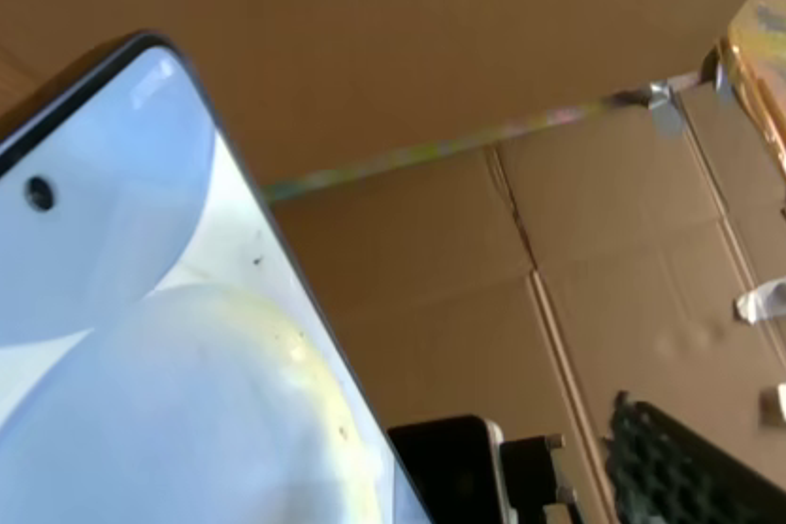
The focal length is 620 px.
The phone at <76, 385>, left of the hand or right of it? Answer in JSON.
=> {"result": "left"}
